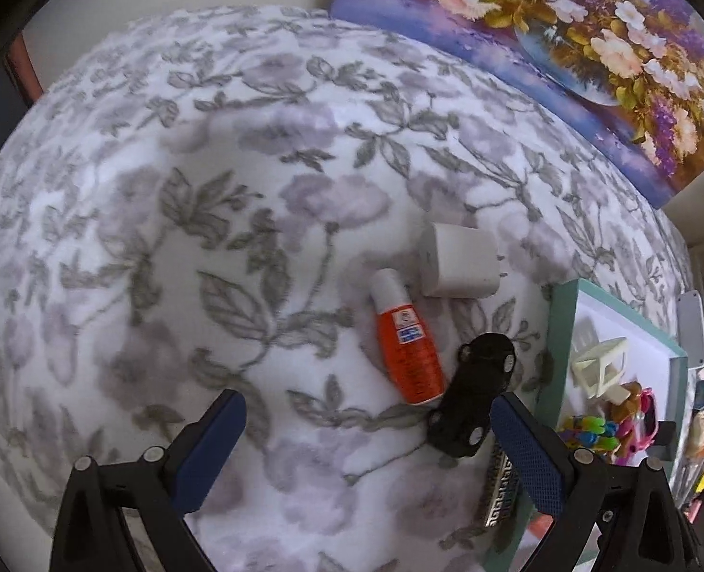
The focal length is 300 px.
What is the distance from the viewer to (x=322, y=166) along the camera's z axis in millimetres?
193

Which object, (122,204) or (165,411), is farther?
(122,204)

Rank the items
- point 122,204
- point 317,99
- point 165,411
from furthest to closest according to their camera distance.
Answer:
point 317,99, point 122,204, point 165,411

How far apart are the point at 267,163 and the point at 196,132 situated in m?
0.069

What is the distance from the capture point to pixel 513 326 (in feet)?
0.588

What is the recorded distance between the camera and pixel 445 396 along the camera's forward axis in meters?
0.156

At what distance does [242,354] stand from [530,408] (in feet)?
0.627

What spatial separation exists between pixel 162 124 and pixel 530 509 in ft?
1.316

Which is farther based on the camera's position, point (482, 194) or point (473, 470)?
point (482, 194)

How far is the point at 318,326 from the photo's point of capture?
16.2 centimetres

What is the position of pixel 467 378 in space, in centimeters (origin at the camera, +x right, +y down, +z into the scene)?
(6.5, 5.2, 15.1)

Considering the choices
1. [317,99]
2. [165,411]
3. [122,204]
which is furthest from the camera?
[317,99]

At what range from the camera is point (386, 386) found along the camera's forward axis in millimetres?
158

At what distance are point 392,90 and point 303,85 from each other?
81mm

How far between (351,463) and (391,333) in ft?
0.253

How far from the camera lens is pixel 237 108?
20.2 centimetres

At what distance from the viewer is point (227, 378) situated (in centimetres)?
14.7

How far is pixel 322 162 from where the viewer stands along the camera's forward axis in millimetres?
194

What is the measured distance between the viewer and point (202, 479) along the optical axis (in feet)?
0.216

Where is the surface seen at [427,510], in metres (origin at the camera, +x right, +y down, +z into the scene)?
(0.045, 0.137, 0.137)

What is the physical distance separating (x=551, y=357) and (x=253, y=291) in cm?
20.1

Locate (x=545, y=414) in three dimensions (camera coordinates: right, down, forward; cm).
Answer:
(12.7, 8.3, 14.8)

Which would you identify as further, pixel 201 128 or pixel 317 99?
pixel 317 99
